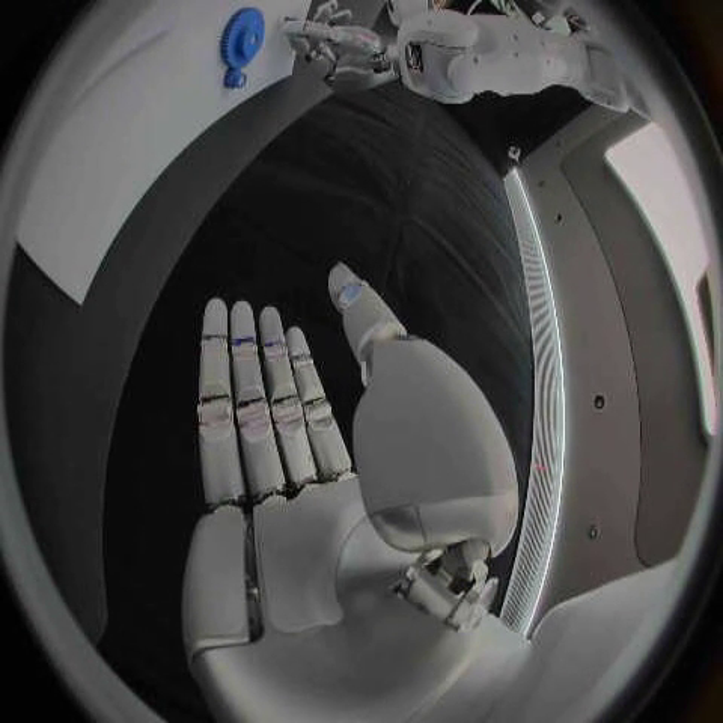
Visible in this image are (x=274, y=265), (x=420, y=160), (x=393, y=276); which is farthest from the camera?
(x=420, y=160)

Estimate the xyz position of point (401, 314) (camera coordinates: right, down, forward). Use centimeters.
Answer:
(16.5, -13.6, 71.5)

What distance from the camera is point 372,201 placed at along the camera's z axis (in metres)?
0.763

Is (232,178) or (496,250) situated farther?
(496,250)

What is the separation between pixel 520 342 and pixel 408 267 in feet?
3.123

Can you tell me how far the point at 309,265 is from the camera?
59.7 cm

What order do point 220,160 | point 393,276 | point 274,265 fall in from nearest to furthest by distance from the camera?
point 220,160
point 274,265
point 393,276

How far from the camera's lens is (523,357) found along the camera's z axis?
1.075 metres

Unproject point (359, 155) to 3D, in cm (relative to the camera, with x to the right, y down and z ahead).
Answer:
(1.8, -79.5, 79.2)

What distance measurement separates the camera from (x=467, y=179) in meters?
1.257

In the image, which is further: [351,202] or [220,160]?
[351,202]

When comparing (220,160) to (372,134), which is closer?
(220,160)

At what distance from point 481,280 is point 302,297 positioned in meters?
0.992

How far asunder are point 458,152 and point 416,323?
1.706m

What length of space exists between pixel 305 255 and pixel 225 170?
15.16 inches

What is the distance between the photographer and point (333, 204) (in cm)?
67.8

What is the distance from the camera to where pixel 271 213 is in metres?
0.570

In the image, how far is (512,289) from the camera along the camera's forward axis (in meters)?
1.172

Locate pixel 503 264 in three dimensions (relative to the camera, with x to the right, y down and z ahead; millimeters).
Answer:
(1083, -567, 1187)

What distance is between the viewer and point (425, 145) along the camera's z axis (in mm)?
1102

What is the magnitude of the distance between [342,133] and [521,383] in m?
1.534

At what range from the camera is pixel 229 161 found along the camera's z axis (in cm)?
21.3

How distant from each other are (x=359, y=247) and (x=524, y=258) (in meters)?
1.782
